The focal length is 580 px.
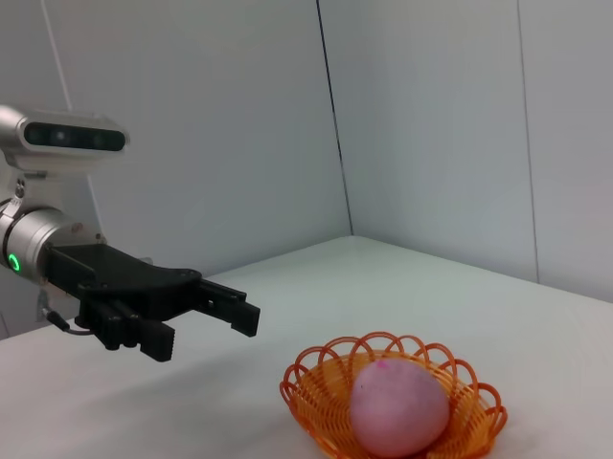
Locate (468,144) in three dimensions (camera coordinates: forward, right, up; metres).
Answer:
(0.723, 0.194, 0.108)

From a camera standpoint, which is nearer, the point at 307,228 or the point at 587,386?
the point at 587,386

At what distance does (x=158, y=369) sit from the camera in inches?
23.34

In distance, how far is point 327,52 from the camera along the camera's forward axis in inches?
37.44

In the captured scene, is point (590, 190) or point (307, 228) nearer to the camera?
point (590, 190)

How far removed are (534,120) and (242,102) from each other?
0.45 metres

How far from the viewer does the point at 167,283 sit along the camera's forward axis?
0.37 metres

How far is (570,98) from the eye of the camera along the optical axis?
583 mm

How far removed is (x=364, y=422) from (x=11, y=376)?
44.4cm

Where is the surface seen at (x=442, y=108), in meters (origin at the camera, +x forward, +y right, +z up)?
(0.751, 0.167, 0.159)

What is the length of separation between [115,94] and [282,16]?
287 millimetres

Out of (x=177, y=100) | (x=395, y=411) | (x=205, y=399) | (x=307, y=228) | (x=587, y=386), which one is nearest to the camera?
(x=395, y=411)

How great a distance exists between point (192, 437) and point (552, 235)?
0.43 metres

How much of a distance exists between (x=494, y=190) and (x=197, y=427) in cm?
44.3

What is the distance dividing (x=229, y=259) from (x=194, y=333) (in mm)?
262

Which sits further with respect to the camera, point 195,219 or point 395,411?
point 195,219

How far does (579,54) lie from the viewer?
22.15 inches

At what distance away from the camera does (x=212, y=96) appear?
0.87 metres

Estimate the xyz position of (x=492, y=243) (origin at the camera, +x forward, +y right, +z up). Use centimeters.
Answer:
(73.1, 22.7, -1.5)

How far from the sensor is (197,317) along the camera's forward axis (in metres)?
0.72

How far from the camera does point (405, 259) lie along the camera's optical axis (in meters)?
0.81

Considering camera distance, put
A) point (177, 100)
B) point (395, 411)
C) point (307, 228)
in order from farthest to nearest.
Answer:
point (307, 228) > point (177, 100) > point (395, 411)

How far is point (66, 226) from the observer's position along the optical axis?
421mm
